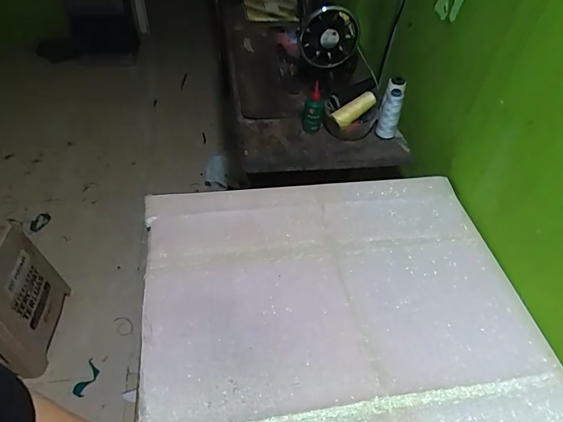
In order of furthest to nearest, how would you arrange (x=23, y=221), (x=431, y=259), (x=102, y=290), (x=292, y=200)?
(x=23, y=221), (x=102, y=290), (x=292, y=200), (x=431, y=259)

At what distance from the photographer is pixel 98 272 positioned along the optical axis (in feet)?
5.39

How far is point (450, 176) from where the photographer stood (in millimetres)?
875

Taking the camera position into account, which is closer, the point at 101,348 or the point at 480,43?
the point at 480,43

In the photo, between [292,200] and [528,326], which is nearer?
[528,326]

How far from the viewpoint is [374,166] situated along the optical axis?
0.95 meters

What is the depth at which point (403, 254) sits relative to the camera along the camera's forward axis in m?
0.74

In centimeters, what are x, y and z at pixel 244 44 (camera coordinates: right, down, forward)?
(-10.5, -47.0, 118.5)

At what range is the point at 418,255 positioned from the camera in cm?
74.7

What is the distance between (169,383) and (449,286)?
47.1 centimetres

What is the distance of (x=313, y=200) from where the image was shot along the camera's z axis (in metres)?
0.82

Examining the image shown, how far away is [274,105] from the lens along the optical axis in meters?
1.03

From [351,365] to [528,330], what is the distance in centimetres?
29.8

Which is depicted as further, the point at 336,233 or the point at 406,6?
the point at 406,6

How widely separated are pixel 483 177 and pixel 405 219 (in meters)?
0.16

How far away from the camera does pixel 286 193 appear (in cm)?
83.4

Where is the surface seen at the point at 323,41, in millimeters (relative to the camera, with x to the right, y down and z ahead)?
(99, -403, 998)

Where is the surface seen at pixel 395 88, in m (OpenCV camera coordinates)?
(0.257, -0.277, 0.948)

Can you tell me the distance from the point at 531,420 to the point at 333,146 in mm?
642

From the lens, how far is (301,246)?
0.75 meters

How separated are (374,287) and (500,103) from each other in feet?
1.28

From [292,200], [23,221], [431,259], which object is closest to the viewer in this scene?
[431,259]
